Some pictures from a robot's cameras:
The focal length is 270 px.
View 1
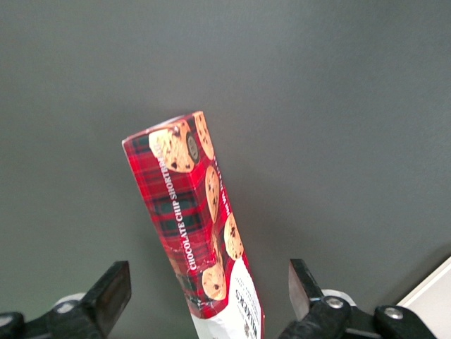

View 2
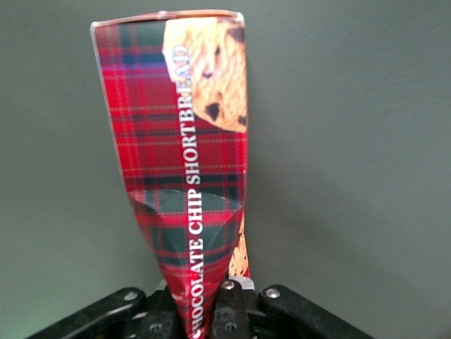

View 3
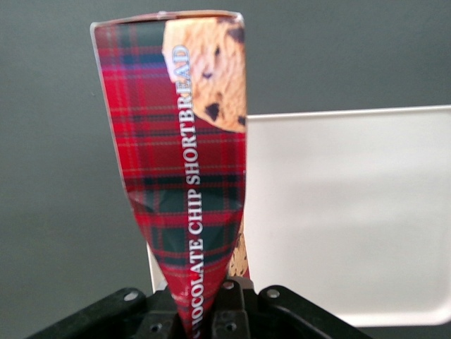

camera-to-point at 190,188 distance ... 7.8 cm
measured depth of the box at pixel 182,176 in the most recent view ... 7.8 cm
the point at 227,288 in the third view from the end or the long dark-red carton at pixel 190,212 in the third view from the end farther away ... The point at 227,288 in the third view from the end
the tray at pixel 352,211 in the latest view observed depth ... 33.8 cm
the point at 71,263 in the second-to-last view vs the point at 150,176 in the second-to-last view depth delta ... 12.5 cm
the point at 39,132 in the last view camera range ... 31.3 cm
